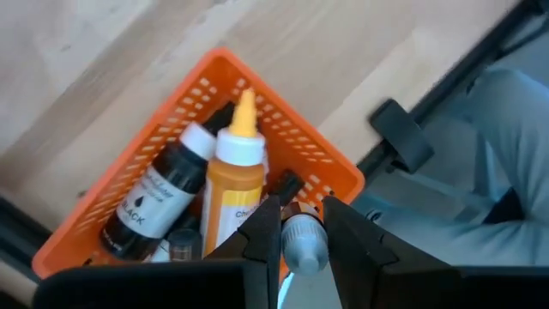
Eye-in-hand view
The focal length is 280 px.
> Would the white cap @ (197, 138) overhang the gripper less than the small dark bottle @ (153, 205) does?
[a] no [b] yes
[b]
> I want a half-size crop that excludes the small dark bottle @ (153, 205). Which half do I discard, right or left?
[a] left [b] right
[a]
